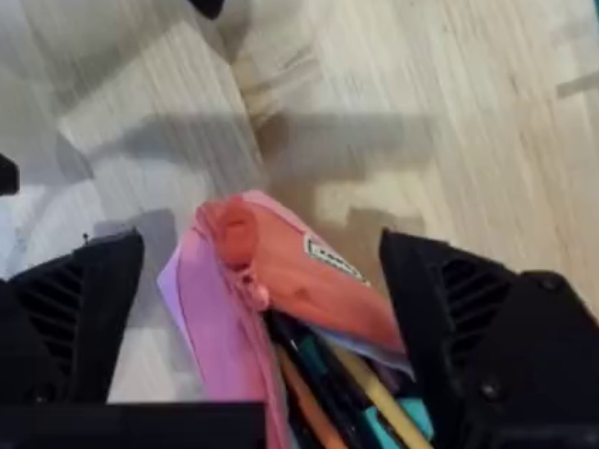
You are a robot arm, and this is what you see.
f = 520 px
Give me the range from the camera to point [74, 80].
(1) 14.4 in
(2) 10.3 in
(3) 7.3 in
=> (2) 10.3 in
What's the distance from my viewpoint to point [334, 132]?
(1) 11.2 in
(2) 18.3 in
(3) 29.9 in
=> (1) 11.2 in
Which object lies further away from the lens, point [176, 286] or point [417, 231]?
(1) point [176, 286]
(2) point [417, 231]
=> (2) point [417, 231]
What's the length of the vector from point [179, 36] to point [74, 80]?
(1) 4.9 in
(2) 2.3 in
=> (2) 2.3 in
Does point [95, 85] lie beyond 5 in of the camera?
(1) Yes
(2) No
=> (1) Yes
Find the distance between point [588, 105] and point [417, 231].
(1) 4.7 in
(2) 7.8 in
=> (1) 4.7 in
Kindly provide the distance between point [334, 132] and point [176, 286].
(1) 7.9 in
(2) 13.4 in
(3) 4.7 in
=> (3) 4.7 in
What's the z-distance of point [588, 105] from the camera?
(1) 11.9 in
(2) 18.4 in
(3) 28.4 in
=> (1) 11.9 in
